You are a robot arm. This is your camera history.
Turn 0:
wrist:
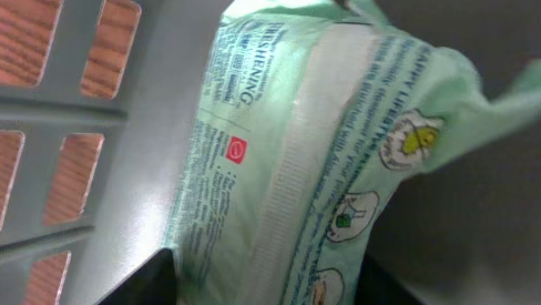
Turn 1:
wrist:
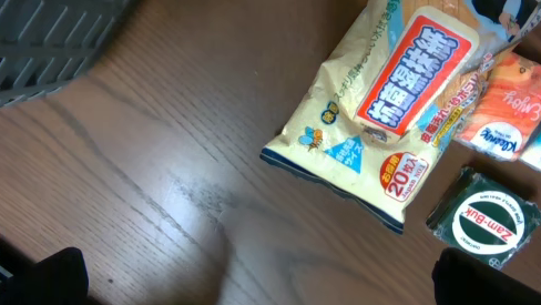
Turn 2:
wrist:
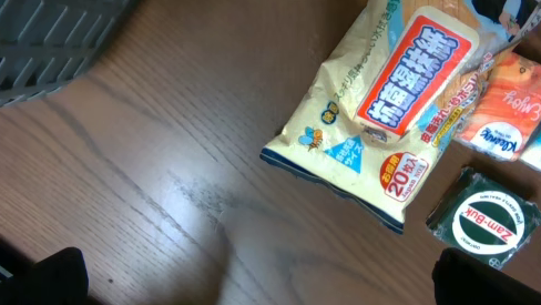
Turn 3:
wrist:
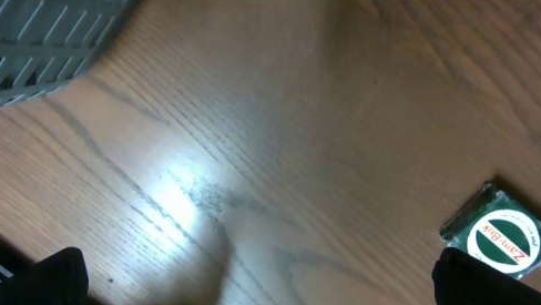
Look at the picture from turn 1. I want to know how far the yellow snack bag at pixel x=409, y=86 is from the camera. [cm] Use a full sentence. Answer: From the lens, the yellow snack bag at pixel x=409, y=86 is about 26.7 centimeters away.
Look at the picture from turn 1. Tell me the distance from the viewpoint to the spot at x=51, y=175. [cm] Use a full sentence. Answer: The distance from the camera to the spot at x=51, y=175 is 33.6 centimeters.
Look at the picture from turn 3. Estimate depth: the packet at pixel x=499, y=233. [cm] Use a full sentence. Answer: The distance between the lens and the packet at pixel x=499, y=233 is 29.9 centimeters.
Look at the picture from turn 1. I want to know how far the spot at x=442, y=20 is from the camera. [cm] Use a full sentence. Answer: The spot at x=442, y=20 has a depth from the camera of 24.5 centimeters.
